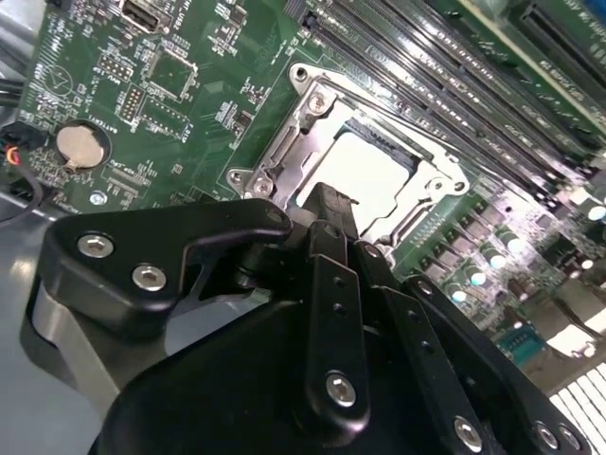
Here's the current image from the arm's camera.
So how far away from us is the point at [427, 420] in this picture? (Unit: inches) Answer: Roughly 2.6 in
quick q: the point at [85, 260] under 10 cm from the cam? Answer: Yes
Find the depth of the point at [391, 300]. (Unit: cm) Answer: Roughly 9.6 cm
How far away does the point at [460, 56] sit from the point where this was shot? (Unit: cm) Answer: Roughly 15.5 cm
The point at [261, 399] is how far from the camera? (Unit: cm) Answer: Roughly 6.3 cm
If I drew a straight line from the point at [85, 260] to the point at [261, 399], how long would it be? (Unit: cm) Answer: Roughly 4.0 cm
